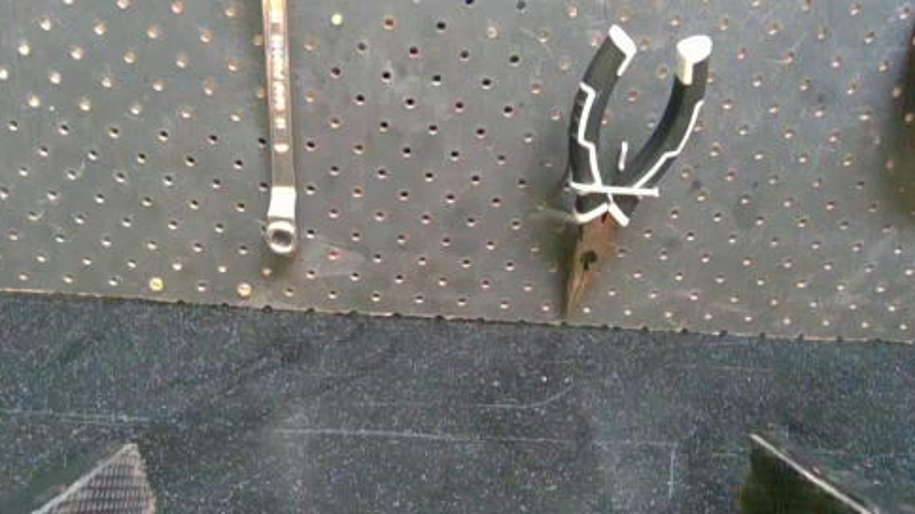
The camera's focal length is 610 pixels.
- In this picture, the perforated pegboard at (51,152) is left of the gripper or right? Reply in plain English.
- Easy: left.
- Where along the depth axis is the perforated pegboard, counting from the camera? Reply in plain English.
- Approximately 326mm.
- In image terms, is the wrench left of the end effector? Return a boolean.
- true
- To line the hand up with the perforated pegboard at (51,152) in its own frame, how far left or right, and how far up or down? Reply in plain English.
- The gripper should go 217mm left and 24mm down.
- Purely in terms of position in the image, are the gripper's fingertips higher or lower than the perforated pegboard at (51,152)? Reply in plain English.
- In the image, the gripper's fingertips appear lower than the perforated pegboard at (51,152).
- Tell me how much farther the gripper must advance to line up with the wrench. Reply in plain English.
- The wrench: 233mm.
